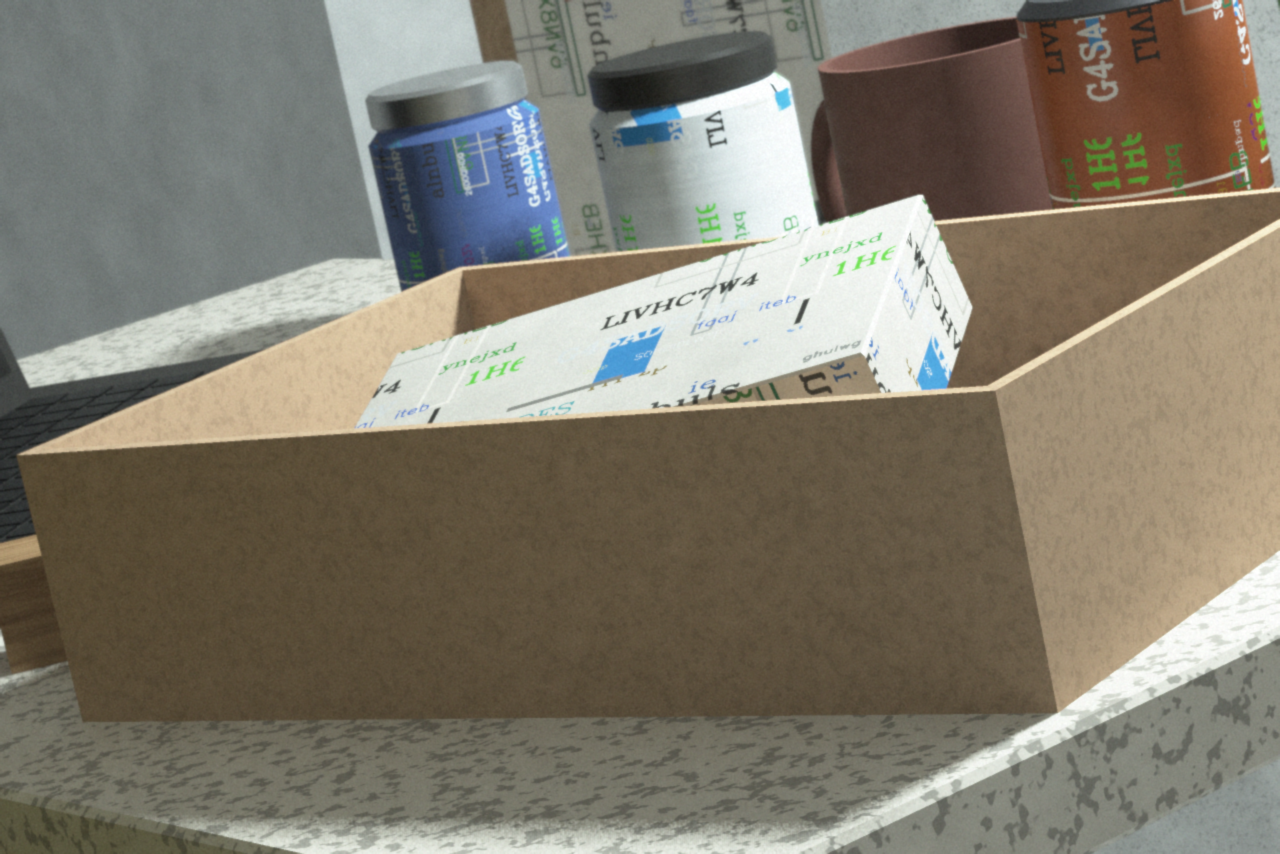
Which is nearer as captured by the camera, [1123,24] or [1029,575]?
[1029,575]

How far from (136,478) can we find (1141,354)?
26.8 centimetres

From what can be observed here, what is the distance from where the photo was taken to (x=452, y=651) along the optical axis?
950 mm

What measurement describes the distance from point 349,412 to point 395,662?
0.172m

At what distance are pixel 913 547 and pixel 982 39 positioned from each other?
459mm

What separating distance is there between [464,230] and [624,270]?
1.196 feet

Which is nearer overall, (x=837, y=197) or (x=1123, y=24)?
(x=1123, y=24)

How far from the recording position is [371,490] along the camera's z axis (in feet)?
3.116

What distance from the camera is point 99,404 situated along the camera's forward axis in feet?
4.736

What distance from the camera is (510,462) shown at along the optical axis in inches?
36.32

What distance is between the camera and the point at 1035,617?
0.851 meters

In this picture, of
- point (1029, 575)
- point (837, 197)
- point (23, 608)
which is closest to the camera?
point (1029, 575)

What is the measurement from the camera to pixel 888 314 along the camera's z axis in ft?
3.129

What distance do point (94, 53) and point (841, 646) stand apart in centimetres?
162.4

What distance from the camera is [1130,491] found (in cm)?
88.8

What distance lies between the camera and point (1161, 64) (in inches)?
43.50

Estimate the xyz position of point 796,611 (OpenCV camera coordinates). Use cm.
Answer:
(3.6, 4.3, 88.8)

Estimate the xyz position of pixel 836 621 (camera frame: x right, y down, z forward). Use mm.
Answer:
(45, 45, 882)

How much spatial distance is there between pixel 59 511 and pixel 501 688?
14.4cm

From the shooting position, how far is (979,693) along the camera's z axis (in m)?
0.866

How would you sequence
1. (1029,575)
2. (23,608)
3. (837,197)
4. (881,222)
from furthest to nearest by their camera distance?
(837,197) → (23,608) → (881,222) → (1029,575)

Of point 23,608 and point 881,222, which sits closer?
point 881,222

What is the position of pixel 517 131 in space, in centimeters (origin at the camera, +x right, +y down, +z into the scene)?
(-4.8, -11.5, 149.4)
